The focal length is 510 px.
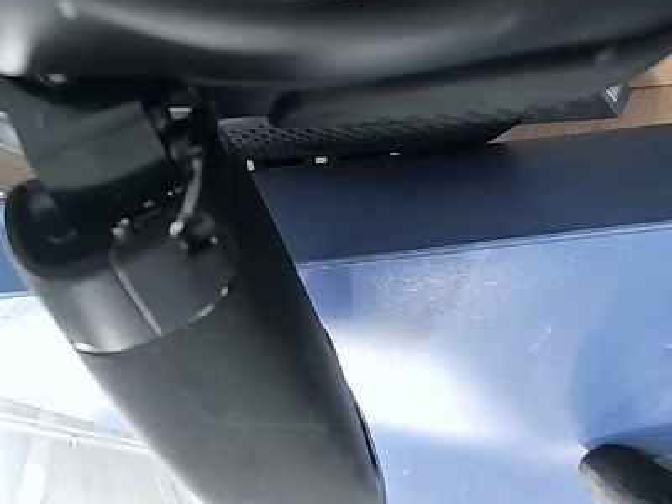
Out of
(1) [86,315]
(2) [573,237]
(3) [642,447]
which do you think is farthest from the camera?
(3) [642,447]

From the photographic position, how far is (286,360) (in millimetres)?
75

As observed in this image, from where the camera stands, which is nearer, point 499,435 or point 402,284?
point 402,284

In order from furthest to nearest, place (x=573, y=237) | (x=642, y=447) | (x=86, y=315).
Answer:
(x=642, y=447), (x=573, y=237), (x=86, y=315)

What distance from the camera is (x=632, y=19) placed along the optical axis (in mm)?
53

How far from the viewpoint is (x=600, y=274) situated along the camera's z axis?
11.0 cm

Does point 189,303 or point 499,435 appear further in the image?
point 499,435

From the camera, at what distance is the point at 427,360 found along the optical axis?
0.12 m

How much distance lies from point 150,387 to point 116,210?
24 millimetres

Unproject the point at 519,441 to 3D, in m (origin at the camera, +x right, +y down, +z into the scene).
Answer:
(0.057, 0.059, 0.159)

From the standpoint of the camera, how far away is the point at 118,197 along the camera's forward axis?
6.3 cm

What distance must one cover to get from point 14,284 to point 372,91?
0.306 feet

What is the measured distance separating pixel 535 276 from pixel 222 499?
0.257ft

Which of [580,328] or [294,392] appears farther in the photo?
[580,328]

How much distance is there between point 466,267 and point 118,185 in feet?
0.23

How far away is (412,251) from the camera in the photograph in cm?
10.1

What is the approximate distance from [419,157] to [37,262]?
0.248ft

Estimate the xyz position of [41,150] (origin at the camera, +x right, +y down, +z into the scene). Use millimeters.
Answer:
(-36, -12, 60)

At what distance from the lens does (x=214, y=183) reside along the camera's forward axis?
6.6 centimetres

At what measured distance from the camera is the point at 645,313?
0.12m

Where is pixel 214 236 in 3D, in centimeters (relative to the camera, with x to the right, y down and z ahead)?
(-1.6, -0.2, 6.6)

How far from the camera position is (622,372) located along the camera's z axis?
0.448ft

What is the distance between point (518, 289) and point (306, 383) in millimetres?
60
